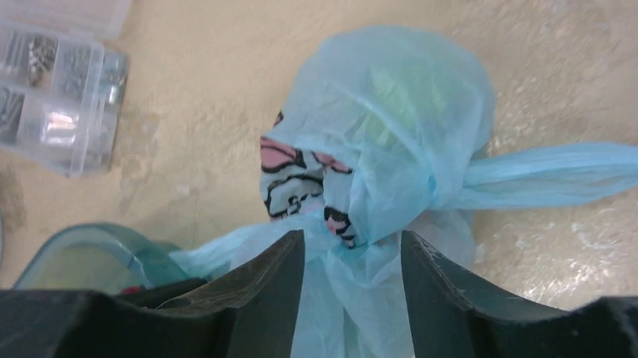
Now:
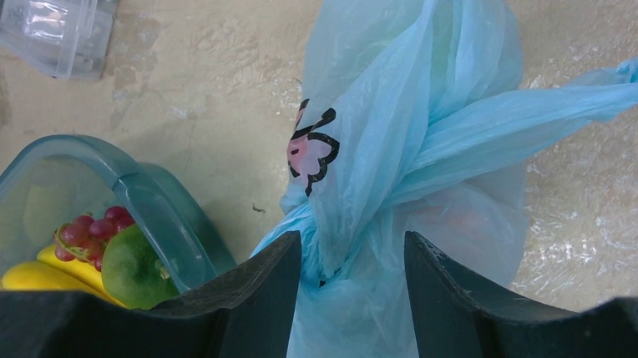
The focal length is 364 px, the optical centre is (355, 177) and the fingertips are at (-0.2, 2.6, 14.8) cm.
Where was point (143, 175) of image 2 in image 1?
[155, 250]
